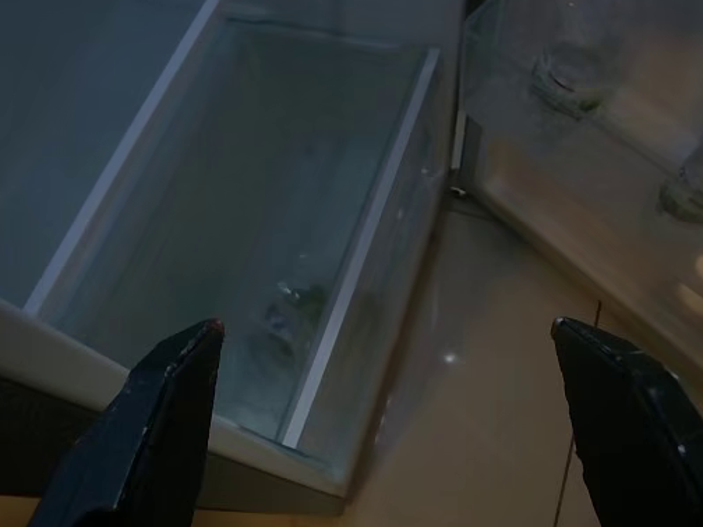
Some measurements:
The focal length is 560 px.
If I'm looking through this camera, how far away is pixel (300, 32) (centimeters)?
67.1 cm
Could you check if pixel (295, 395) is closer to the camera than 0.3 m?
No
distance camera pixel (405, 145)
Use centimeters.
59.3 cm
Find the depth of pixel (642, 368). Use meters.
0.083 m
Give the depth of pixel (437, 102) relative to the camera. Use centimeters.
68.3 cm
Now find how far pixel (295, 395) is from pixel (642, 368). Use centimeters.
43.4 cm
